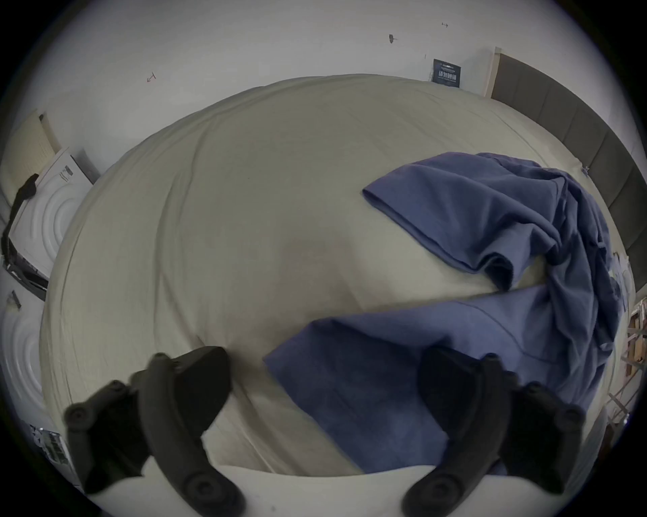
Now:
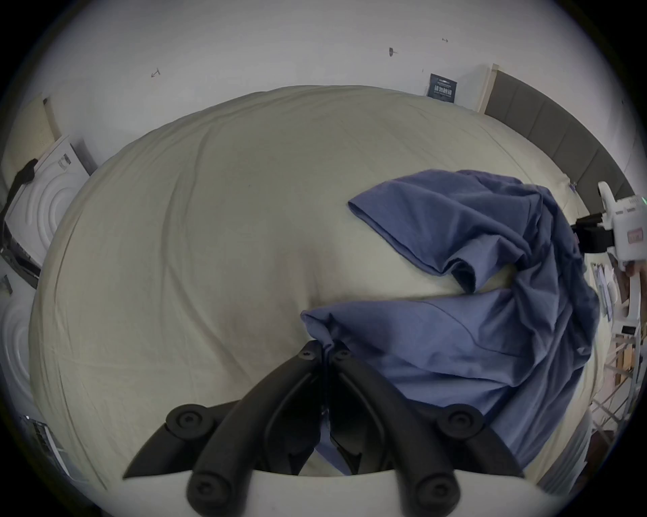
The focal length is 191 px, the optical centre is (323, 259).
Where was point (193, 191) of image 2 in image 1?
[190, 188]
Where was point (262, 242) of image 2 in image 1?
[263, 239]
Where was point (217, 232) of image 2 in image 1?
[213, 231]
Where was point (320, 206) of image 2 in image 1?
[330, 195]
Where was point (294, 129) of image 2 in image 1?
[296, 117]
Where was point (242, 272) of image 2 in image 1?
[241, 276]
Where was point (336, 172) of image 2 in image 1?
[346, 157]
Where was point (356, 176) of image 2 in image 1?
[369, 161]
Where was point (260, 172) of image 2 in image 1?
[260, 163]
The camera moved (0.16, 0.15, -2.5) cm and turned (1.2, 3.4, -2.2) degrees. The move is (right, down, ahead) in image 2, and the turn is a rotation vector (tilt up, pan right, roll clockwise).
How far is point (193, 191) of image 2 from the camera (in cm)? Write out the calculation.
In image 1: (190, 188)
Lens distortion: too large to triangulate
Estimated depth ~ 18.5 cm
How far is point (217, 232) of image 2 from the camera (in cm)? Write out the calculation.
In image 1: (213, 231)
Lens distortion: too large to triangulate
Estimated depth ~ 15.4 cm
